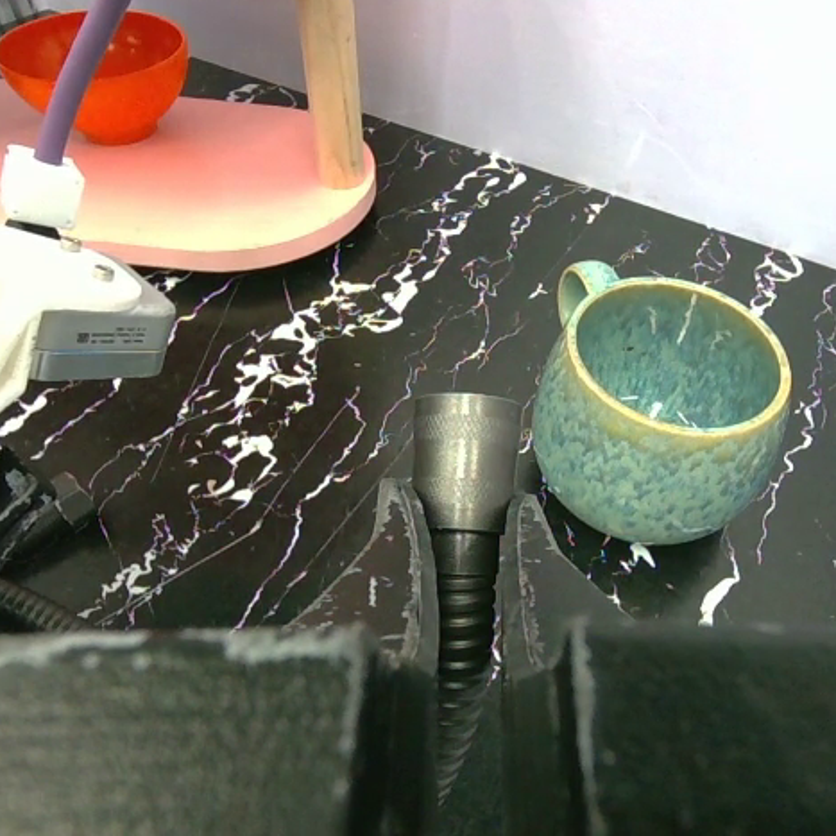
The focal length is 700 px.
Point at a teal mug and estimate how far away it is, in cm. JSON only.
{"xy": [666, 383], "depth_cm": 35.8}
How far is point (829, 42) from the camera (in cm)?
39.1
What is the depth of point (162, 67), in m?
0.425
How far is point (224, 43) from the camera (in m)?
0.604
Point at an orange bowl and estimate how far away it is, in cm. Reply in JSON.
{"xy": [142, 74], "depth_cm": 41.7}
